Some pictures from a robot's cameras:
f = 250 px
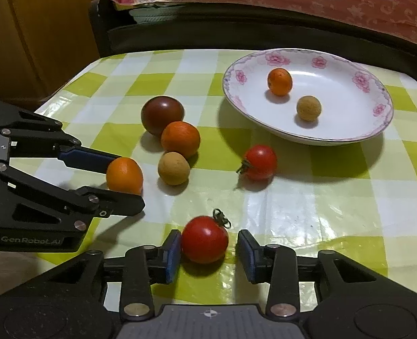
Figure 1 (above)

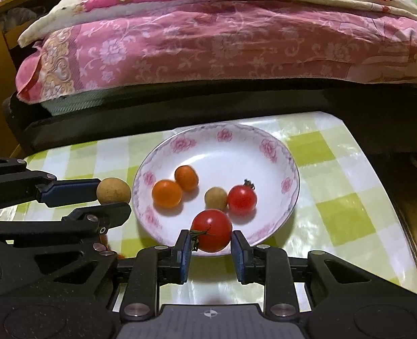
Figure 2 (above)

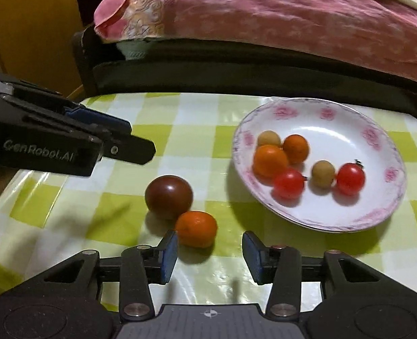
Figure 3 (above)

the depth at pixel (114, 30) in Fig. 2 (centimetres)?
30.3
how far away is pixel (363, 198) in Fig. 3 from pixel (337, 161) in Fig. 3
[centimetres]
5.3
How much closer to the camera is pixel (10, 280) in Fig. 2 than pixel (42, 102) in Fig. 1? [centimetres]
58.9
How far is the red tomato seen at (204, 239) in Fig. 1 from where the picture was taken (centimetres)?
12.8
